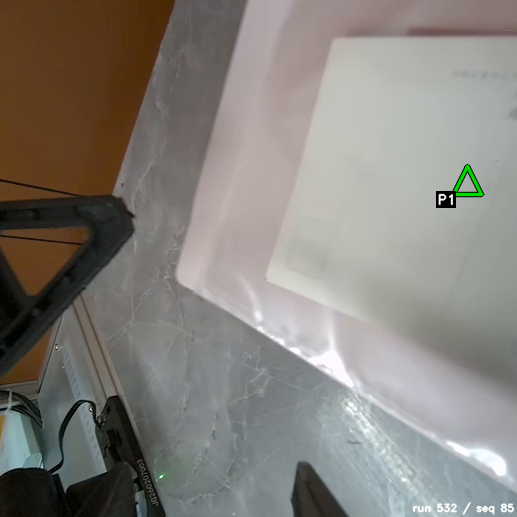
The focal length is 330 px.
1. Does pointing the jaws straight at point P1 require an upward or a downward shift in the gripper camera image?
up
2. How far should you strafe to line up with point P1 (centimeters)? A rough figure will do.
8 right
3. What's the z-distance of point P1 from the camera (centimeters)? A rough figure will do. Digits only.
11
